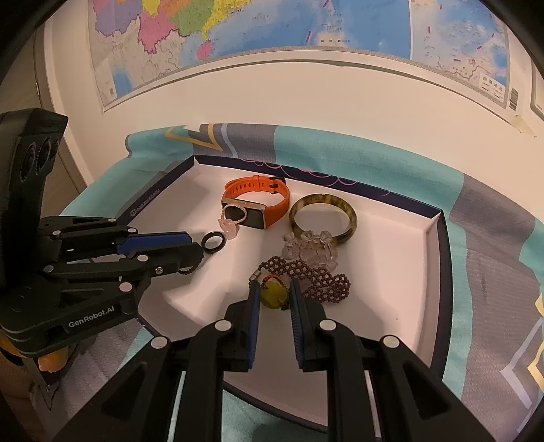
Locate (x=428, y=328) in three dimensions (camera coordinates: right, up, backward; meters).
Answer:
(0.110, -0.066, -0.106)

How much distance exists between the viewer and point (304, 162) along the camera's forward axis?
10.33 inches

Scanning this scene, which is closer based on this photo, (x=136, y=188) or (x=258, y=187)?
(x=258, y=187)

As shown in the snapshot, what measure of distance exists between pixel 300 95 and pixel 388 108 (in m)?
0.110

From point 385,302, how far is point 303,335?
90 millimetres

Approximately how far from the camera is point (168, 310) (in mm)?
142

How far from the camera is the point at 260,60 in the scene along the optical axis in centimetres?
20.1

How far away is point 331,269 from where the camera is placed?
145 mm

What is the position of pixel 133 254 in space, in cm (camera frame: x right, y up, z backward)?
(-8.6, -1.2, -10.6)

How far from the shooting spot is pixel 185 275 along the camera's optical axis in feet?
0.536

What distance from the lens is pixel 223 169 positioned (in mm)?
245

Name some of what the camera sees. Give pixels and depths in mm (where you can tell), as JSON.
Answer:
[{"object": "maroon beaded bracelet", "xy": [316, 277]}, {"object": "pink charm", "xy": [228, 228], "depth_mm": 184}, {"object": "yellow bead pendant", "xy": [272, 296], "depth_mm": 120}, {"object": "clear crystal bracelet", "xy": [311, 248]}, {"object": "map", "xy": [272, 27]}]

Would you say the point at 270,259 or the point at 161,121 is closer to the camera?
the point at 270,259

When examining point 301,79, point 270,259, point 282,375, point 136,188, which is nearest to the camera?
point 282,375

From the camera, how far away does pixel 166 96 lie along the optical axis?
0.298m

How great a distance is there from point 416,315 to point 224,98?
358 mm

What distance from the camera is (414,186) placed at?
206mm

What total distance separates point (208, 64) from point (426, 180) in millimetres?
346
